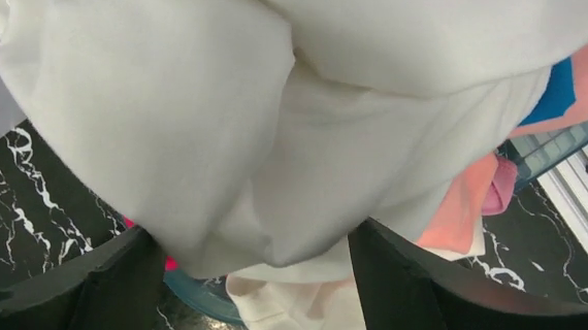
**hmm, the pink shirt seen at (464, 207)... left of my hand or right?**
right

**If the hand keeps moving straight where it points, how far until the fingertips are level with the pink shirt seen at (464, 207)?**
approx. 3.2 centimeters

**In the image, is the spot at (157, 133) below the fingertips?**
no

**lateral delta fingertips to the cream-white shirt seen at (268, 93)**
0.3 centimeters to the right

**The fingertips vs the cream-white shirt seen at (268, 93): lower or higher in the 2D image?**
lower

